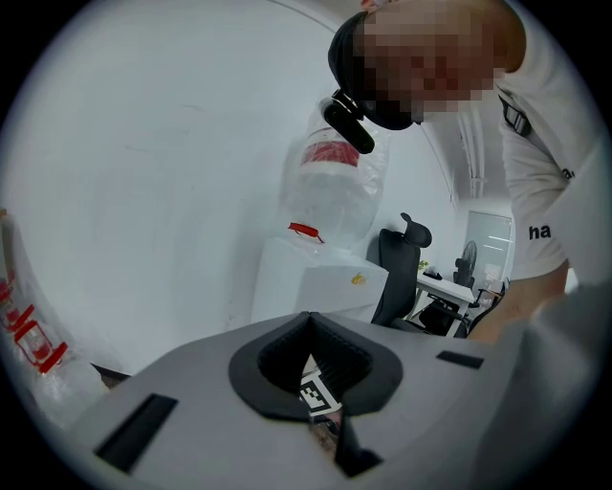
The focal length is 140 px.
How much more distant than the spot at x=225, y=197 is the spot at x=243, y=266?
That's about 6.3 centimeters.
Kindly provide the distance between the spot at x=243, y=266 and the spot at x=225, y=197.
About 22.1 centimeters, straight-line.
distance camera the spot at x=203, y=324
It's about 40.3 centimeters away.
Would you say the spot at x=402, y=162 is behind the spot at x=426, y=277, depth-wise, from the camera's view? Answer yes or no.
no
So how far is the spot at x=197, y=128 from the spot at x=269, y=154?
Estimated: 23.4 centimeters.
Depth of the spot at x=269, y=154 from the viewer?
About 41.0 centimeters.
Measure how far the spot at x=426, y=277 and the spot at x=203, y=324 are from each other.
It's about 177.0 centimeters.
